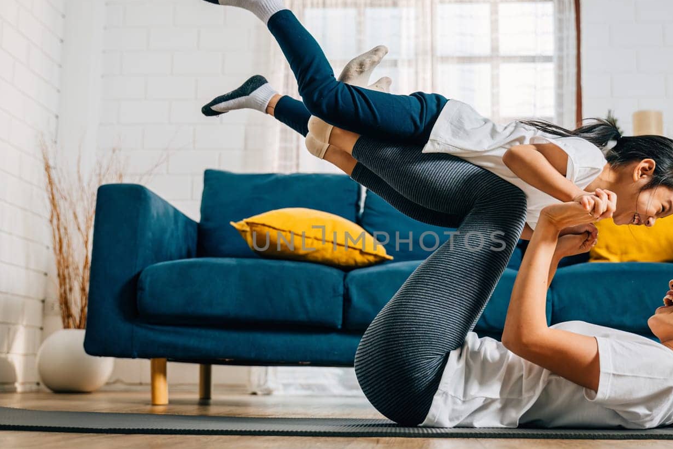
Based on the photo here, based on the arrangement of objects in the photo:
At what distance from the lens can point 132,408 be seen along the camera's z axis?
86.3 inches

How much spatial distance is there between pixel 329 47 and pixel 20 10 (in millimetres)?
1620

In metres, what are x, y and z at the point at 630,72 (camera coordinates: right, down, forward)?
(1.69, -0.87, 4.05)

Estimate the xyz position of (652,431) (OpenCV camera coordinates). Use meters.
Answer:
(0.57, 0.37, 1.26)

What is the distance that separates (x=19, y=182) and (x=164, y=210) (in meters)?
1.42

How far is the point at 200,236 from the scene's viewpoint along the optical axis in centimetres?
307

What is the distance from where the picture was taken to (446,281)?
138cm

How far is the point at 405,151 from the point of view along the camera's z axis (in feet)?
5.44

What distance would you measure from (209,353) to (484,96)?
2437mm

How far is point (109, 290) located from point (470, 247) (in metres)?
1.39

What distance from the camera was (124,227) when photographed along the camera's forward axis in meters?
2.41

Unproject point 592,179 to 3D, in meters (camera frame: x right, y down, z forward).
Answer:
(0.59, -0.10, 1.64)

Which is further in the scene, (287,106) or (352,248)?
(352,248)

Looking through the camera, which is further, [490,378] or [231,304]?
[231,304]

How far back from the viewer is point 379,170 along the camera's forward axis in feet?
5.60

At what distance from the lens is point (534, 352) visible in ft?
4.13

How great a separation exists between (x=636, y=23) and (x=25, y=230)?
352 cm

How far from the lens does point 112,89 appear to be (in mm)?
4300

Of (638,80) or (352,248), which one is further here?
(638,80)

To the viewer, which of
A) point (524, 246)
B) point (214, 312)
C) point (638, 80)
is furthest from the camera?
point (638, 80)

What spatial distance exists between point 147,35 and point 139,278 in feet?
7.85

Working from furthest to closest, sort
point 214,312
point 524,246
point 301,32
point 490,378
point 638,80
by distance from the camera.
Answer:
point 638,80 → point 524,246 → point 214,312 → point 301,32 → point 490,378

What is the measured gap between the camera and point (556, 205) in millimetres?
1344
